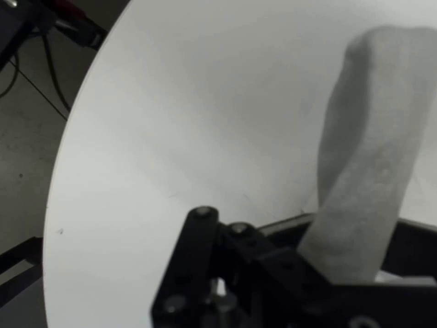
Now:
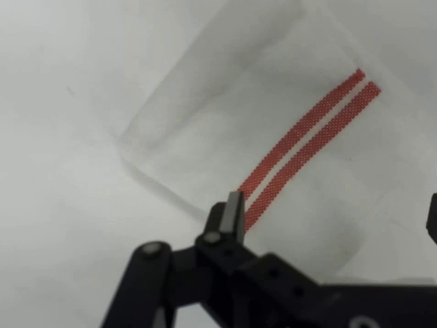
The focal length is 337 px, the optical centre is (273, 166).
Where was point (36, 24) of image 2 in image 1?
[219, 157]
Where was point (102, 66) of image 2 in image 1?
[268, 174]
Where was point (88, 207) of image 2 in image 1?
hidden
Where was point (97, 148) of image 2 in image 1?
hidden
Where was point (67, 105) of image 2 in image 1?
[246, 207]
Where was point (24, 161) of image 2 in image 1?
hidden
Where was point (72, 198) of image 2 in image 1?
hidden
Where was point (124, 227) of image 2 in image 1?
hidden
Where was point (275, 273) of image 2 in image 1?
on the gripper
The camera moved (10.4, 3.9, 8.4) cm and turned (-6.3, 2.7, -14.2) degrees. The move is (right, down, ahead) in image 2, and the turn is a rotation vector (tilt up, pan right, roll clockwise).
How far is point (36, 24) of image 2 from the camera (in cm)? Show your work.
Match in image 1: (219, 157)
Lens distortion: small
Corrected for the turn = (219, 157) rotated by (6.3, -2.7, 14.2) degrees = (211, 105)
Shift in x = 211 − 36 = 175 px
Pixels from centre = 211 − 273 = -62 px
Depth = (focal length × move right − pixels from centre × move ahead) / shift = (337 × 10.4 − (-62) × 8.4) / 175 = (3504.8 − (-520.8)) / 175 = 4025.6 / 175 = 23.0 cm
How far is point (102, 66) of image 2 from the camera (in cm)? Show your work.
Match in image 1: (268, 174)
Lens distortion: small
Corrected for the turn = (268, 174) rotated by (6.3, -2.7, 14.2) degrees = (255, 134)
Shift in x = 255 − 102 = 153 px
Pixels from centre = 255 − 273 = -18 px
Depth = (focal length × move right − pixels from centre × move ahead) / shift = (337 × 10.4 − (-18) × 8.4) / 153 = (3504.8 − (-151.2)) / 153 = 3656 / 153 = 23.9 cm
